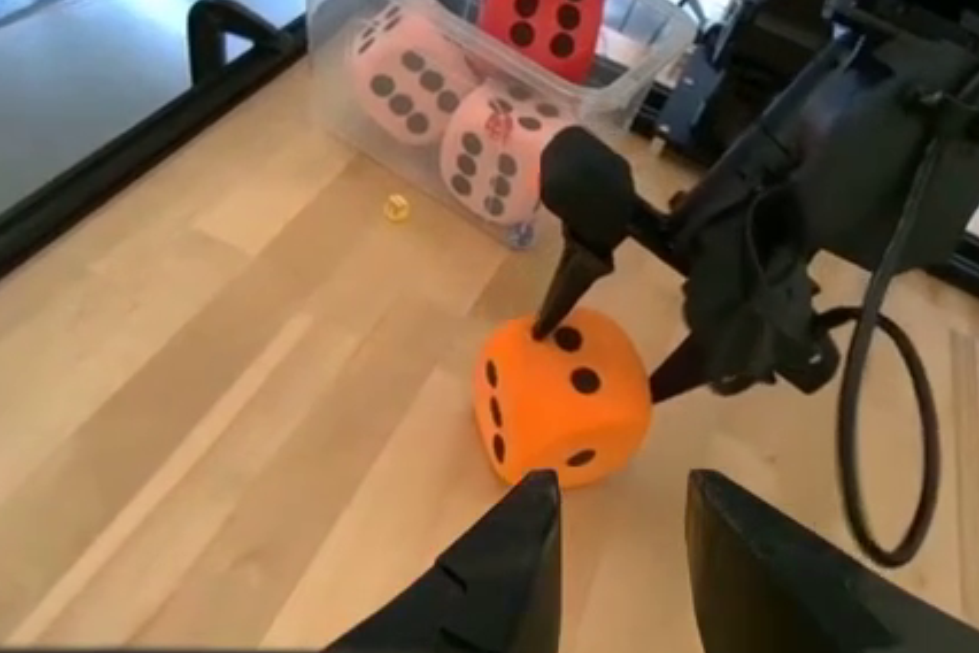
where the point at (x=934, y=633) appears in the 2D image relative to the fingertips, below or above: below
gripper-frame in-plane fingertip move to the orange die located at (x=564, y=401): left by 0.2 cm, then down by 8.7 cm
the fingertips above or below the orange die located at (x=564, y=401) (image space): below
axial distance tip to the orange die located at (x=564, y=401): 25.7 cm
